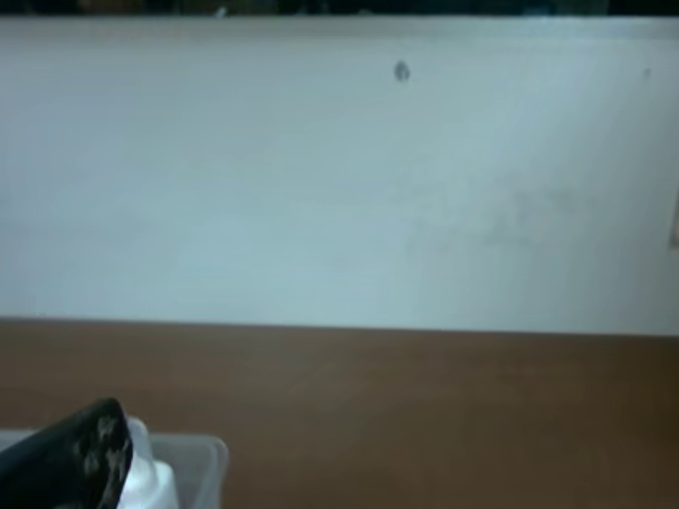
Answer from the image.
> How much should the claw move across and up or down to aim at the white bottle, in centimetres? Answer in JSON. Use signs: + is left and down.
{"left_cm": 14.1, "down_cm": 19.9}
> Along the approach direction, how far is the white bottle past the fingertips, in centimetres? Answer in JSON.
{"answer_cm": 14.7}
